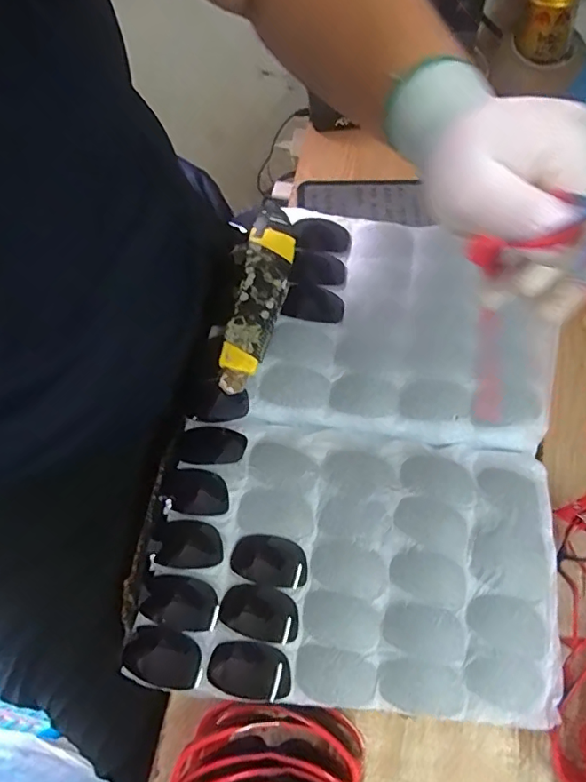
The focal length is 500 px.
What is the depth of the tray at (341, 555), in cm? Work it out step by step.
Endpoints: (145, 552), (555, 594)
Real size ≈ 30.7 cm
Size in the image = √((555 - 145)² + (594 - 552)²) = 412 px
Distance = focal length · real size / size in the image = 500 · 30.7 / 412 = 37.3 cm
